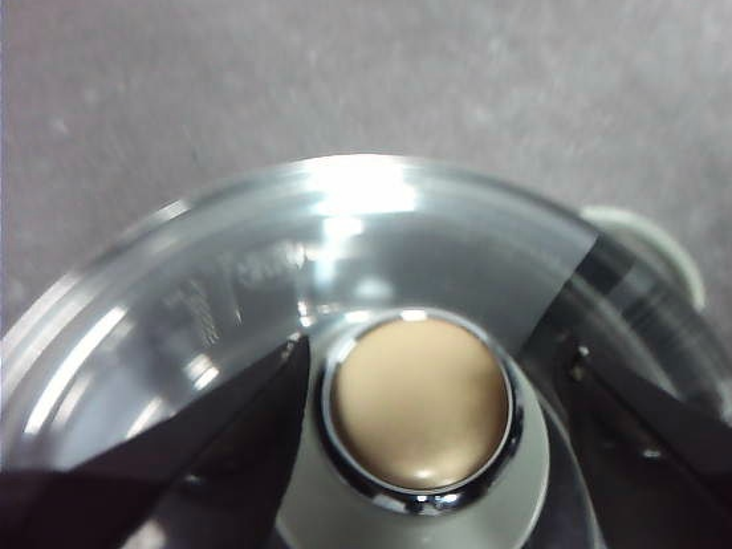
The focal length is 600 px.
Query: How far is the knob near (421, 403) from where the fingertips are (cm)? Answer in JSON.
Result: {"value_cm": 1.1}
